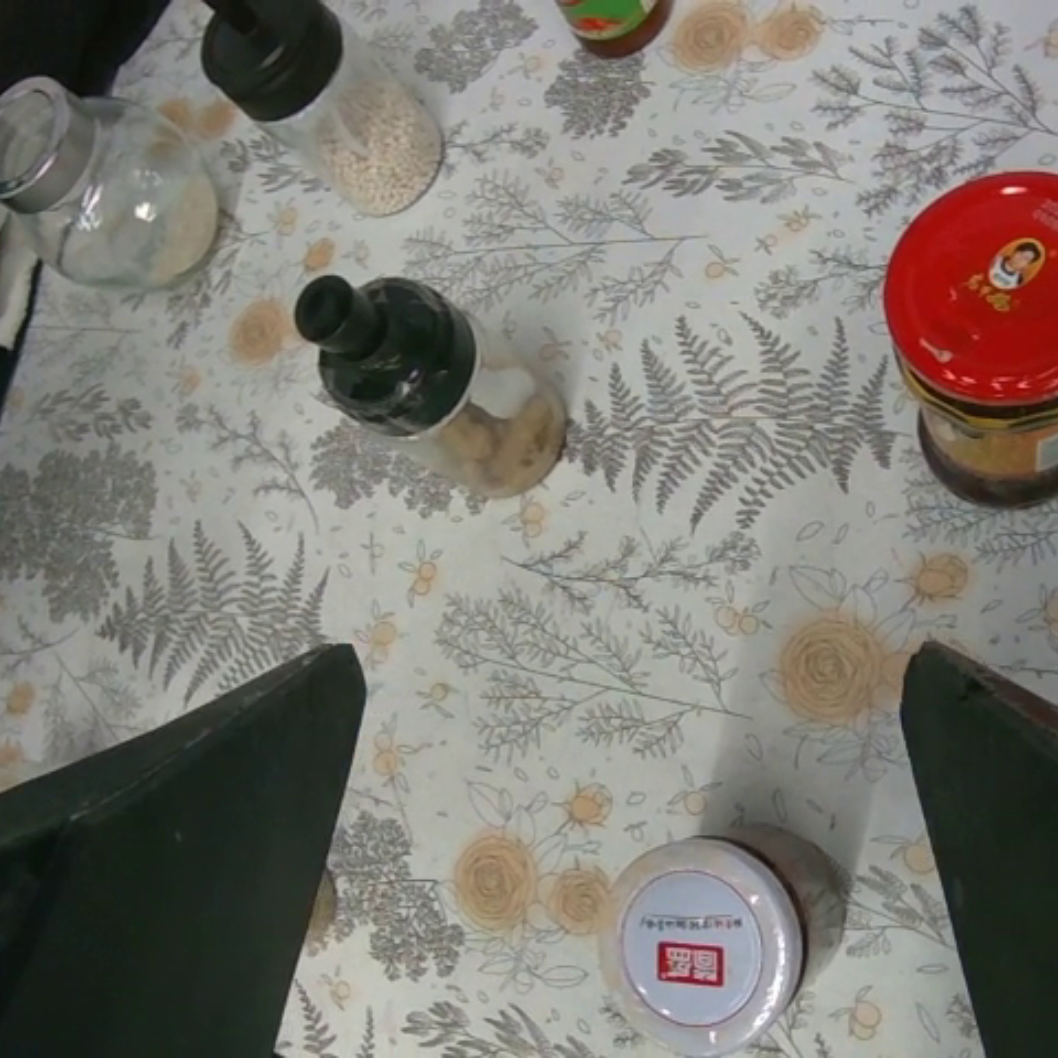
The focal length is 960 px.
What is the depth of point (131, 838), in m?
0.08
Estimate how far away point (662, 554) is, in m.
0.42
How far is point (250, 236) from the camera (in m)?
0.55
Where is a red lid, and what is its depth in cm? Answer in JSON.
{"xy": [1017, 263], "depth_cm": 25.0}
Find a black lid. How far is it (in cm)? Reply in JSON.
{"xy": [243, 49], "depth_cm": 42.2}
